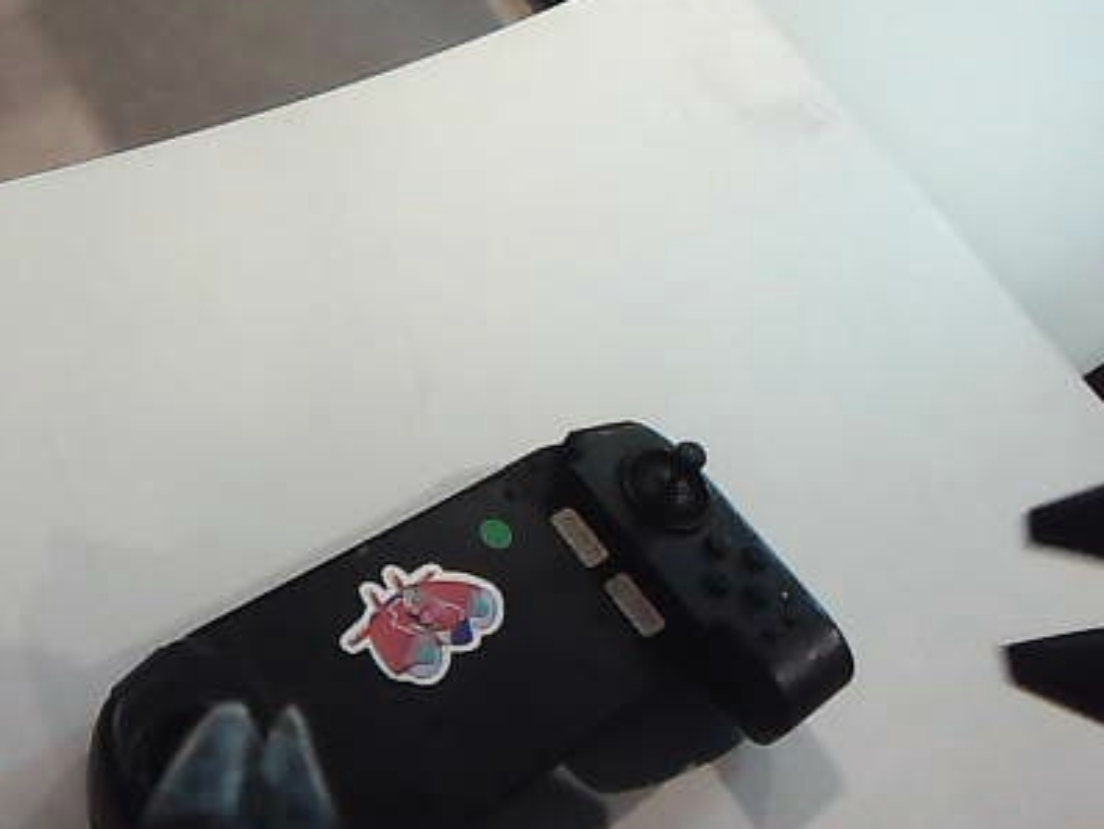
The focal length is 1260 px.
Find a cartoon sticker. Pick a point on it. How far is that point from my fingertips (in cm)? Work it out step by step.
Where the fingertips would meet: pixel (253, 768), depth ≈ 9.5 cm
Cartoon sticker: pixel (429, 613), depth ≈ 36.7 cm
Ahead = object depth - fingertip depth = 36.7 - 9.5 = 27.2 cm
Right of the fingertips ≈ 2.5 cm
Down from the fingertips ≈ 6.4 cm
Total distance = sqrt(ahead^2 + right^2 + down^2) = sqrt(27.2^2 + 2.5^2 + 6.4^2) = 28.1 cm
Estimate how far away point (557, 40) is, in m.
0.57
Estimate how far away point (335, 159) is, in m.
0.48
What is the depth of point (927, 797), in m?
0.42
